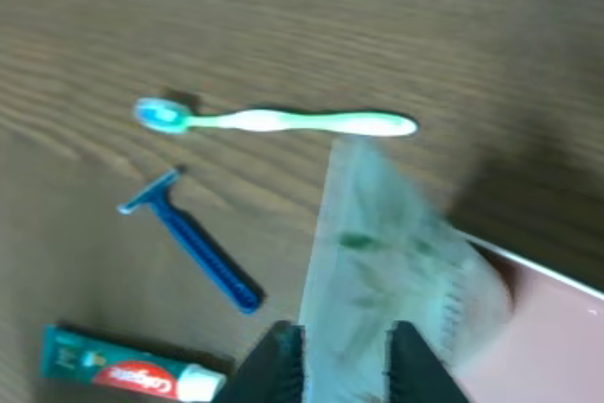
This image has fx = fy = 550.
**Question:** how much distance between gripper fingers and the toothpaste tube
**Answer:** Around 32.1 cm, I'd say.

